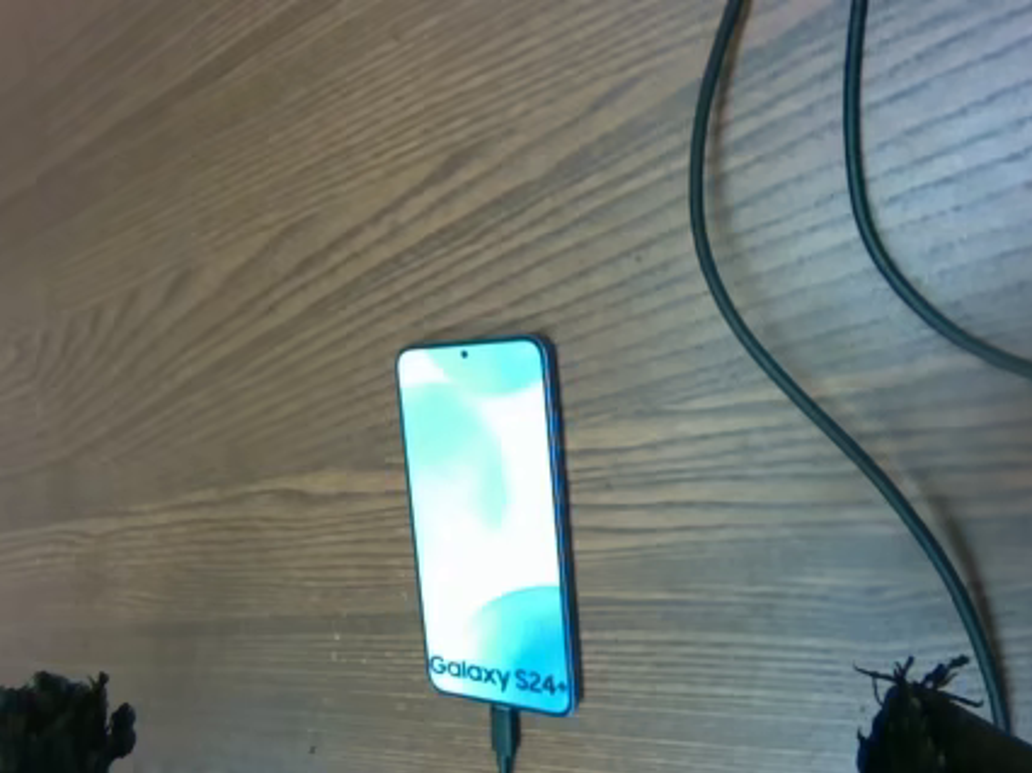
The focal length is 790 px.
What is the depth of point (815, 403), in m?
0.267
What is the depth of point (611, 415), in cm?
30.7
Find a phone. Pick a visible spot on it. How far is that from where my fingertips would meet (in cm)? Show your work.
Where the fingertips would meet: at (492, 721), depth ~ 9.5 cm
Phone: at (478, 386), depth ~ 32.6 cm
Ahead = object depth - fingertip depth = 32.6 - 9.5 = 23.1 cm
Right of the fingertips ~ -0.6 cm
Down from the fingertips ~ -5.4 cm
Distance = sqrt(ahead**2 + right**2 + down**2) = sqrt(23.1**2 + (-0.6)**2 + (-5.4)**2) = 23.7 cm
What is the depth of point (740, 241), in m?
0.273
